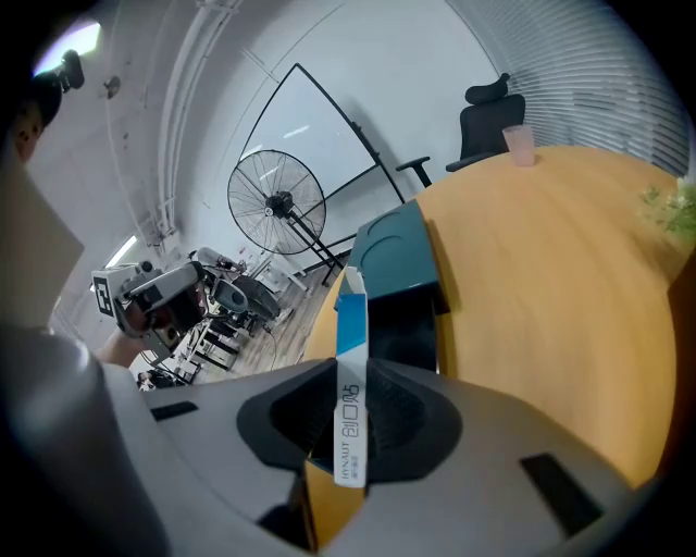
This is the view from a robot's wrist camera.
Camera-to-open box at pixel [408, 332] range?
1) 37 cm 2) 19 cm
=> 2
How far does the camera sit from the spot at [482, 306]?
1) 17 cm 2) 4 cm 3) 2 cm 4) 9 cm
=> 1
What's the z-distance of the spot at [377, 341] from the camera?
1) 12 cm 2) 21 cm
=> 2
